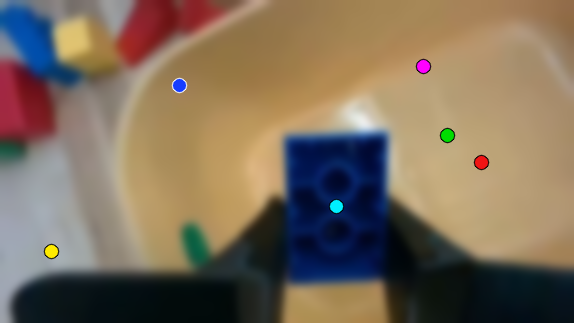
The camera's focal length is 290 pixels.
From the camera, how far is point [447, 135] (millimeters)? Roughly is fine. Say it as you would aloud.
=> two hundred eight millimetres
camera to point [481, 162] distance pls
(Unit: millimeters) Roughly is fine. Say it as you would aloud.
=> two hundred four millimetres
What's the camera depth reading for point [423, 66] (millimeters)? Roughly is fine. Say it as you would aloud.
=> two hundred twelve millimetres
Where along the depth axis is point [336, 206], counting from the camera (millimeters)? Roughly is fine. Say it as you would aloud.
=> ninety millimetres
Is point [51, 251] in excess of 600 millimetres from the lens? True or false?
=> false
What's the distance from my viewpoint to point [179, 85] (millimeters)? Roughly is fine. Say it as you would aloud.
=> one hundred thirty-two millimetres
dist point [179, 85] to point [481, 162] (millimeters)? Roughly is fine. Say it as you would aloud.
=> two hundred one millimetres
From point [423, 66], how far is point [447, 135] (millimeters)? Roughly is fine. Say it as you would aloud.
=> fifty-three millimetres
